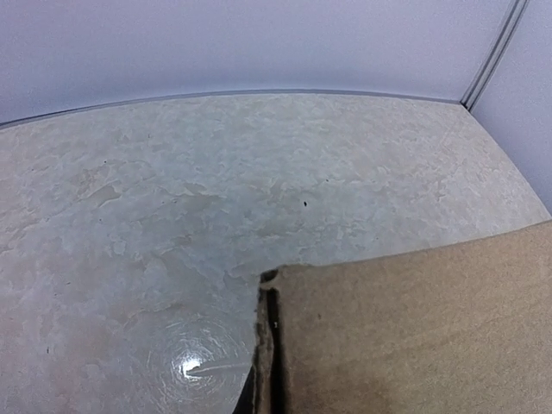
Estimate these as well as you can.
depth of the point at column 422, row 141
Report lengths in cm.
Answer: 50.0 centimeters
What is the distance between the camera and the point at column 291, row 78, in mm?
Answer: 537 millimeters
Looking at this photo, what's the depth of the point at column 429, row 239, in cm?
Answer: 36.2 centimeters
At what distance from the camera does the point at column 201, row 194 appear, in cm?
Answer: 34.9 centimeters
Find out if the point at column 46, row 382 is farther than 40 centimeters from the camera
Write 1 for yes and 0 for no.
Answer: 0
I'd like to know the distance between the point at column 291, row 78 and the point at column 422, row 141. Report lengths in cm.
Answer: 26.6 centimeters
